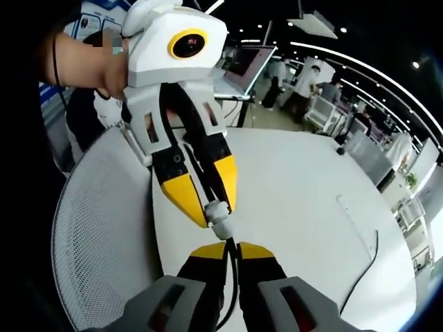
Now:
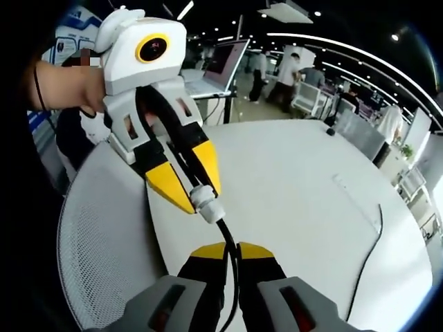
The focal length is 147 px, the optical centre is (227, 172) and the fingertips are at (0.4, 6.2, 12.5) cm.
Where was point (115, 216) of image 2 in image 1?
[117, 207]
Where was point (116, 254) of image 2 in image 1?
[113, 247]
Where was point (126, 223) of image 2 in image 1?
[126, 215]
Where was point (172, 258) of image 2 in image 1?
[170, 258]
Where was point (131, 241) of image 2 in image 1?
[130, 235]
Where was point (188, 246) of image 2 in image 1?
[187, 248]
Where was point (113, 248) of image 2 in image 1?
[110, 241]
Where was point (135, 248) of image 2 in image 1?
[132, 243]
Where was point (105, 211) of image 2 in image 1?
[107, 200]
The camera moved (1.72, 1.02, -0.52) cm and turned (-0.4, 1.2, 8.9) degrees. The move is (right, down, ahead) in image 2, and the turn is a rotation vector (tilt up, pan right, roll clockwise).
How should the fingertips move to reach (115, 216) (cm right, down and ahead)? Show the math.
In image 1: (117, 207)
Lens distortion: too large to triangulate
Depth by eye ≈ 21.0 cm
Right of the camera ≈ -21.1 cm
Down from the camera ≈ 8.5 cm
From the fingertips = (right, down, depth) - fingertips = (-21.1, 8.5, 21.0) - (0.4, 6.2, 12.5) = (-21.5, 2.3, 8.5) cm
Between the fingers? no
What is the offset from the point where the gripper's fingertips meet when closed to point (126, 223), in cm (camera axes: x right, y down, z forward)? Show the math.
In image 1: (126, 215)
Lens distortion: too large to triangulate
Depth by eye ≈ 23.0 cm
Right of the camera ≈ -20.2 cm
Down from the camera ≈ 10.2 cm
From the fingertips = (right, down, depth) - fingertips = (-20.2, 10.2, 23.0) - (0.4, 6.2, 12.5) = (-20.6, 4.0, 10.5) cm
Between the fingers? no
